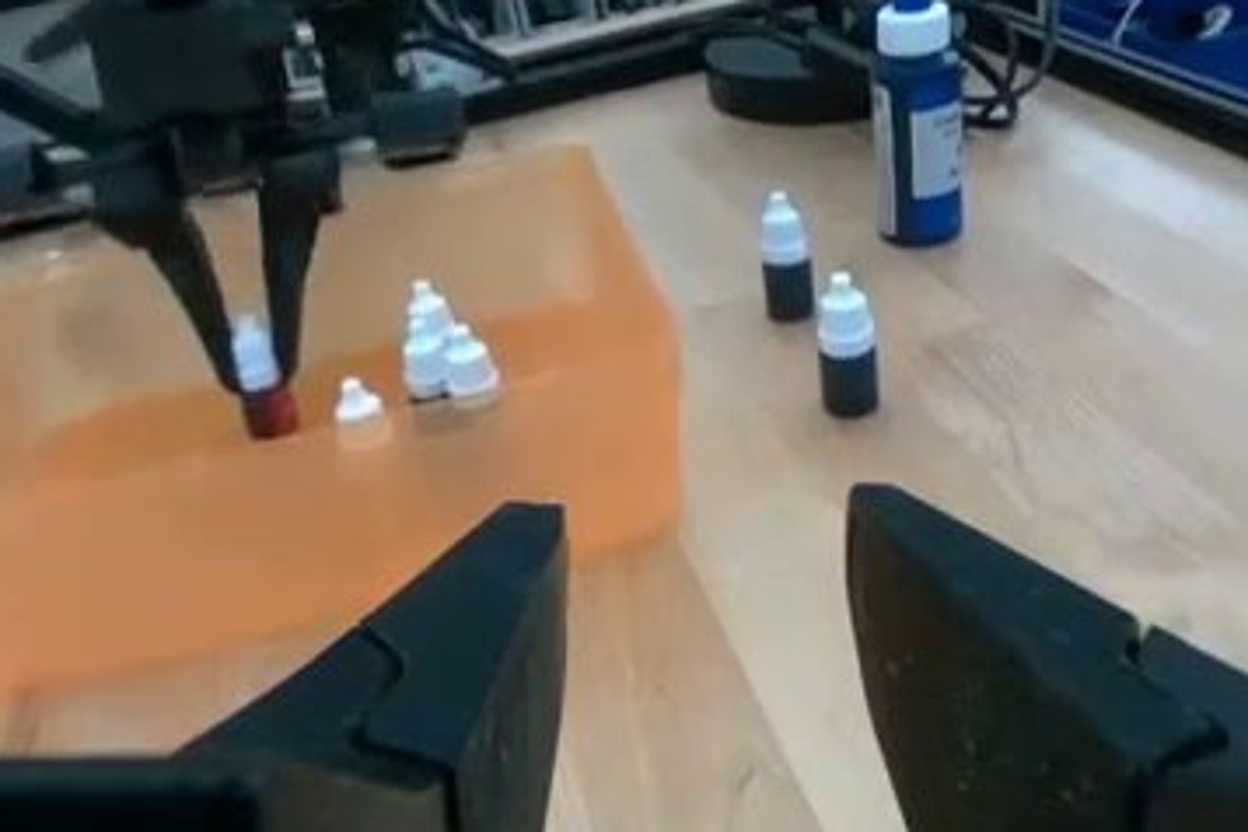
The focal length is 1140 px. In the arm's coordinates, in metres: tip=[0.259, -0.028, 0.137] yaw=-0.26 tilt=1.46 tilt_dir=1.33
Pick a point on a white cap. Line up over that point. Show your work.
White cap: at (847, 323)
Spot straight below the gripper: below the image
Error right in the image ≈ 0.048 m
Error up in the image ≈ 0.231 m
Image right, in the arm's axes = (cos(yaw), sin(yaw)) = (cos(-0.26), sin(-0.26)) = (0.966, -0.257)
Image up, in the arm's axes = (-sin(yaw), cos(yaw)) = (0.257, 0.966)
Move = error right × image right + error up × image up = 0.048 × (0.966, -0.257) + 0.231 × (0.257, 0.966) = (0.106, 0.211) m
Goal = tip + move = (0.259, -0.028) + (0.106, 0.211) = (0.365, 0.183) m
Distance to move = √(0.106² + 0.211²) = 0.236 m
Lined up to begin with (within 0.02 m)? 0.236 ≥ 0.02, so no
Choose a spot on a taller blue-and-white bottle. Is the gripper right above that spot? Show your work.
Taller blue-and-white bottle: at (917, 68)
Spot straight below the gripper: below the image
Error right in the image ≈ 0.100 m
Error up in the image ≈ 0.339 m
Image right, in the arm's axes = (cos(yaw), sin(yaw)) = (cos(-0.26), sin(-0.26)) = (0.966, -0.257)
Image up, in the arm's axes = (-sin(yaw), cos(yaw)) = (0.257, 0.966)
Move = error right × image right + error up × image up = 0.100 × (0.966, -0.257) + 0.339 × (0.257, 0.966) = (0.184, 0.302) m
Goal = tip + move = (0.259, -0.028) + (0.184, 0.302) = (0.443, 0.274) m
Distance to move = √(0.184² + 0.302²) = 0.354 m
Lined up (within 0.02 m)? 0.354 ≥ 0.02, so no
